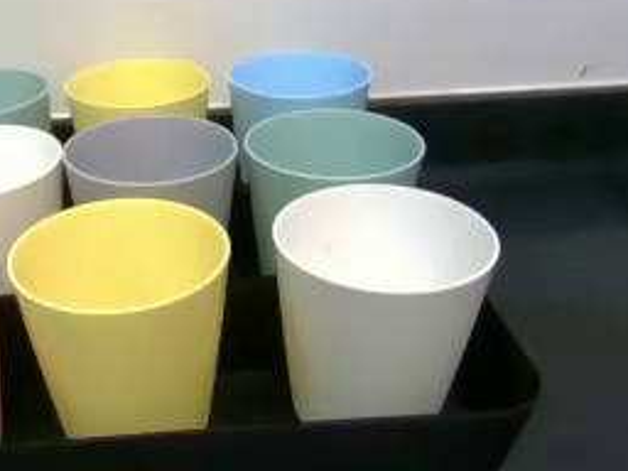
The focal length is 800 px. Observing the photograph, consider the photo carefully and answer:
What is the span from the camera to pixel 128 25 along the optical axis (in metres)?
0.46

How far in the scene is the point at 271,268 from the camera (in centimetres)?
34.9

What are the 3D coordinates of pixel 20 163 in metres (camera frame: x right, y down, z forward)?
(-0.128, -0.032, 0.335)

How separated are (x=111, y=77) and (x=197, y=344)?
0.23m

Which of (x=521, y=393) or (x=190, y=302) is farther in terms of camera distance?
(x=521, y=393)

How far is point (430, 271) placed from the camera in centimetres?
29.8

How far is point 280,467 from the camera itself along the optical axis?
0.27 m

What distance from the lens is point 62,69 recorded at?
458 millimetres

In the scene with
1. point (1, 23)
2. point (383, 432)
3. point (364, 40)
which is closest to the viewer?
point (383, 432)

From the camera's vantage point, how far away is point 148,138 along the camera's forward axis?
1.165 feet

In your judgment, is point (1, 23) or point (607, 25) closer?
point (1, 23)

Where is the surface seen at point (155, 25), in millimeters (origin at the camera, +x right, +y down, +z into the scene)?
(-92, -121, 460)

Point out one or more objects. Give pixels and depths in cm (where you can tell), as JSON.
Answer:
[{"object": "yellow cup", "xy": [121, 307]}, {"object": "white cup", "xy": [383, 298], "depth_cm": 24.8}, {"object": "black tray", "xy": [504, 415], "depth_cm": 26.7}]

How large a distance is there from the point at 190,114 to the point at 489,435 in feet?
0.71

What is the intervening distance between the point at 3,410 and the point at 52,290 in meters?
0.07

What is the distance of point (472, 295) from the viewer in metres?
0.26

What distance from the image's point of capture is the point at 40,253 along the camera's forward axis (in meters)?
0.27

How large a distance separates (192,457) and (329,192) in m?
0.11
